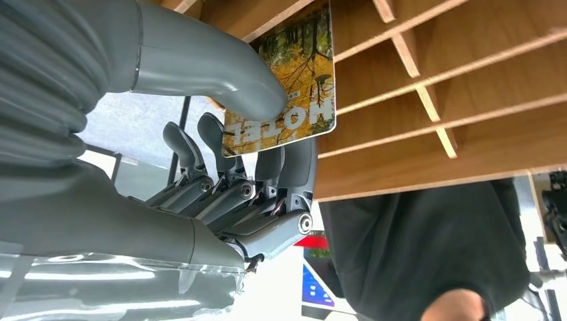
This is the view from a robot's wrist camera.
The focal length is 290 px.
Input: What's the depth to the surface at column 467, row 164 in metres? Tell me briefly.
Output: Approximately 0.131 m.
Input: I need to know which of the surface at column 390, row 178 and the surface at column 405, row 51 is farther from the camera. Tell me briefly.
Output: The surface at column 390, row 178, by depth.
Input: Please tell me the depth of the surface at column 371, row 128 as seen from the camera. Report lengths in metres. Tell me briefly.
Output: Looks like 0.143 m.
Input: How far does the camera sit from the surface at column 384, row 149 in metres? Tell me briefly.
Output: Depth: 0.162 m.
